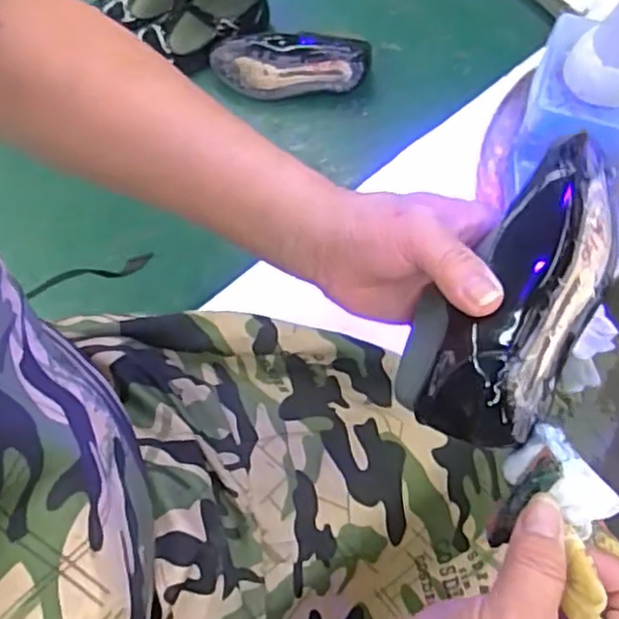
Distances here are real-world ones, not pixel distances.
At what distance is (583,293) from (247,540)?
0.915 ft

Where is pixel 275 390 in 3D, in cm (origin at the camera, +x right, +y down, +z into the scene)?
(-2.5, 6.2, 53.2)

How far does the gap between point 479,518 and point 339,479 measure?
0.378 ft

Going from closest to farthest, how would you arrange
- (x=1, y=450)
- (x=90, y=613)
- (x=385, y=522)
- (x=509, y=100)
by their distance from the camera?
(x=1, y=450) → (x=90, y=613) → (x=385, y=522) → (x=509, y=100)

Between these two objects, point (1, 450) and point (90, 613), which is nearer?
point (1, 450)

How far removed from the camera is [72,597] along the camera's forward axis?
0.286m

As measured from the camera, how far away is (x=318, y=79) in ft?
2.601

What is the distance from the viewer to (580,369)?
2.249 ft

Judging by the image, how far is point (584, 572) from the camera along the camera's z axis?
295 millimetres

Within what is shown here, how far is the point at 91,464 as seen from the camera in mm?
294

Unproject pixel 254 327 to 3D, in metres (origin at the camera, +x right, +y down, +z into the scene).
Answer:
(-0.042, 0.014, 0.539)

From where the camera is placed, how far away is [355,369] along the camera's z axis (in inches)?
21.57

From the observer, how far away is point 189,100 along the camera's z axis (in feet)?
1.293

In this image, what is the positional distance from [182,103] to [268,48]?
1.446 ft

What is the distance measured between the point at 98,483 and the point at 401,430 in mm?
276

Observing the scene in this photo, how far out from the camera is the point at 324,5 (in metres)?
0.874

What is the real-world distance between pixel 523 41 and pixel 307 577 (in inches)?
25.31

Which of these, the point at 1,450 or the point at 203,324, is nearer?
the point at 1,450

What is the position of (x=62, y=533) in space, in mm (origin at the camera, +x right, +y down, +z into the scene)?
(-97, 88, 283)

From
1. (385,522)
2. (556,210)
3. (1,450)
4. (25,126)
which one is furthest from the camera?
(385,522)

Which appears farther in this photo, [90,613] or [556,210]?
[556,210]

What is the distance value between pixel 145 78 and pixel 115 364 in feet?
0.644

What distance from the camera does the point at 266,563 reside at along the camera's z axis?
493mm
